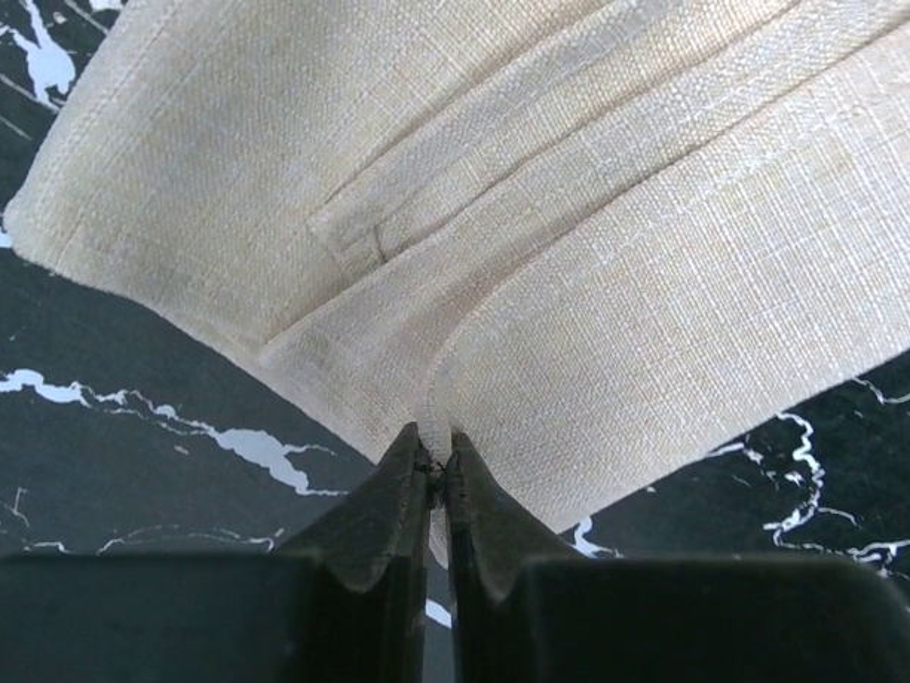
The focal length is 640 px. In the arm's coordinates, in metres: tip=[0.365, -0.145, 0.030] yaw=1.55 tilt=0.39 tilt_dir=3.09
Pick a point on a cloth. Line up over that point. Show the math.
Cloth: pixel (557, 226)
Where the gripper would land: (436, 419)
Gap right in the picture ≈ 0.025 m
Gap up in the picture ≈ 0.048 m
Picture right, in the arm's axes = (cos(yaw), sin(yaw)) = (cos(1.55), sin(1.55)) = (0.021, 1.000)
Picture up, in the arm's axes = (-sin(yaw), cos(yaw)) = (-1.000, 0.021)
Move = gap right · picture right + gap up · picture up = 0.025 · (0.021, 1.000) + 0.048 · (-1.000, 0.021) = (-0.047, 0.026) m
New position = tip + move = (0.365, -0.145) + (-0.047, 0.026) = (0.318, -0.119) m
Length of the move = √((-0.047)² + 0.026²) = 0.054 m
Lined up before the move (within 0.02 m)? 0.054 ≥ 0.02, so no
